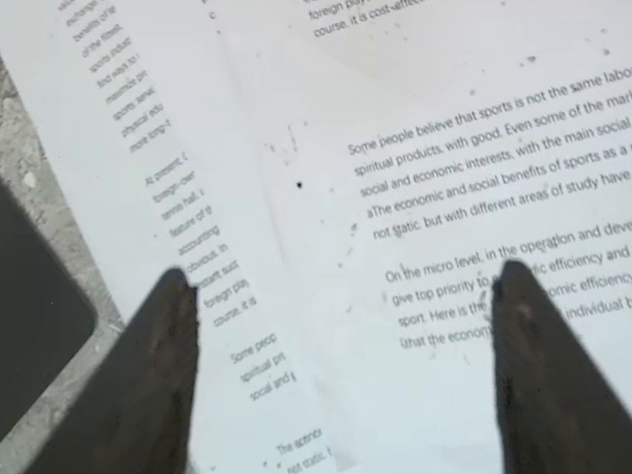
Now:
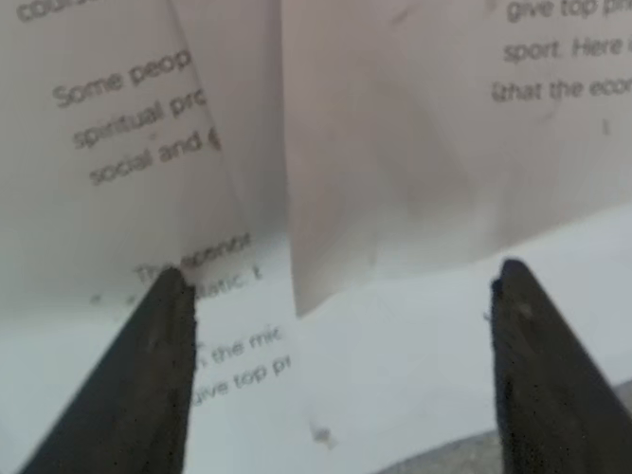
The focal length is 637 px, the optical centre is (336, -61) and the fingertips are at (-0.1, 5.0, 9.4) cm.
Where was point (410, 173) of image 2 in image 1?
[378, 390]
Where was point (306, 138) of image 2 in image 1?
[328, 368]
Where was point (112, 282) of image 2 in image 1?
[270, 454]
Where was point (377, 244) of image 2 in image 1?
[378, 433]
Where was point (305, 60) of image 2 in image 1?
[317, 333]
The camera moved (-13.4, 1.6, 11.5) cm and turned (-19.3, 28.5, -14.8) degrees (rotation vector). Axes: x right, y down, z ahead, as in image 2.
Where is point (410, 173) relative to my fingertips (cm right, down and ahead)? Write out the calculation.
In image 1: (378, 390)
Lens distortion: small
Corrected for the turn = (378, 390) rotated by (19.3, -28.5, 14.8) degrees = (-28, 112)
Disparity in x = -28 − 410 = -438 px
Pixels from centre = -28 − 336 = -364 px
Depth = (focal length × move right − pixels from centre × move ahead) / disparity = (637 × (-13.4) − (-364) × 11.5) / (-438) = (-8535.8 − (-4186)) / (-438) = -4349.8 / (-438) = 9.9 cm
Right of the camera ≈ 1.2 cm
Down from the camera ≈ 3.4 cm
From the fingertips = (right, down, depth) − fingertips = (1.2, 3.4, 9.9) − (-0.1, 5.0, 9.4) = (1.3, -1.6, 0.5) cm
If I closed now, would that point be between the fingertips? maybe
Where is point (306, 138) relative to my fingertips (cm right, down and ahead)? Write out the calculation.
In image 1: (328, 368)
Lens distortion: small
Corrected for the turn = (328, 368) rotated by (19.3, -28.5, 14.8) degrees = (-81, 92)
Disparity in x = -81 − 306 = -387 px
Pixels from centre = -81 − 336 = -417 px
Depth = (focal length × move right − pixels from centre × move ahead) / disparity = (637 × (-13.4) − (-417) × 11.5) / (-387) = (-8535.8 − (-4795.5)) / (-387) = -3740.3 / (-387) = 9.7 cm
Right of the camera ≈ -0.4 cm
Down from the camera ≈ 2.8 cm
From the fingertips = (right, down, depth) − fingertips = (-0.4, 2.8, 9.7) − (-0.1, 5.0, 9.4) = (-0.3, -2.2, 0.3) cm
If I closed now, would that point be between the fingertips? no
